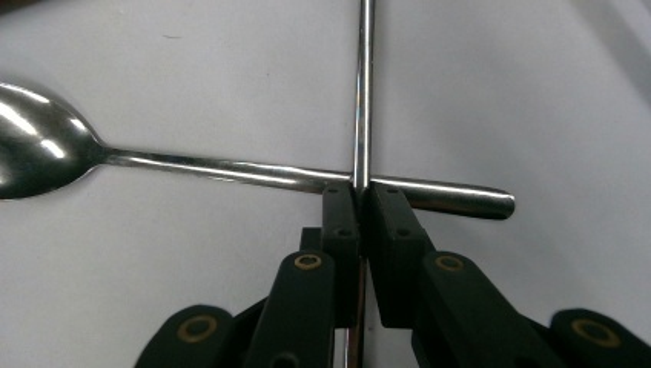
**Question:** Range to the long steel spoon at (x=232, y=172)? I need it in inches.
**Answer:** About 4 inches

**Question:** Depth of the thin shiny metal rod at (x=364, y=85) from the viewer? I need it in inches.
**Answer:** About 4 inches

**Question:** Say the depth of the surface at (x=634, y=82). I need it in inches.
**Answer:** About 4 inches

**Question:** I'm wondering how far the thin shiny metal rod at (x=364, y=85) is from the long steel spoon at (x=232, y=172). I need it in inches.
**Answer:** About 2 inches

**Question:** depth of the surface at (x=280, y=20)
I need it in inches.
**Answer:** About 4 inches

**Question:** Give me the depth of the surface at (x=496, y=109). I need it in inches.
**Answer:** About 4 inches

